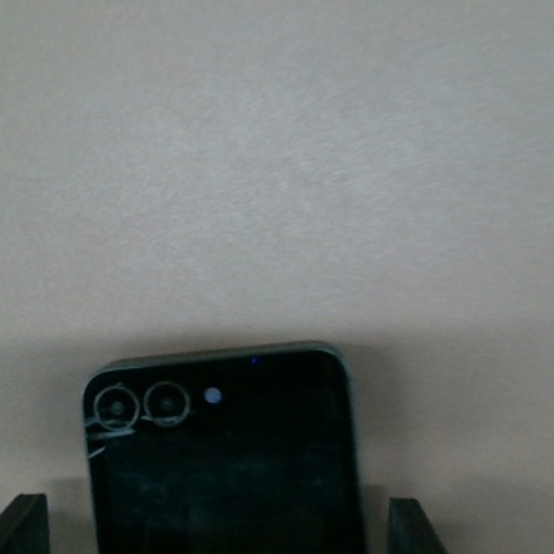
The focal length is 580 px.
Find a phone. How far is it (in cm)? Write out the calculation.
Pixel: (223, 453)
Edges: (93, 516), (358, 490)
Span in the image = sqrt((358 - 93)^2 + (516 - 490)^2) = 266 px
Actual span: about 6.9 cm
Depth = focal length * actual span / span in the image = 580 * 6.9 / 266 = 15.0 cm
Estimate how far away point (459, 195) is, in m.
0.159
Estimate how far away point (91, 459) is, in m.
0.148
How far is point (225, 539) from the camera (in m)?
0.148
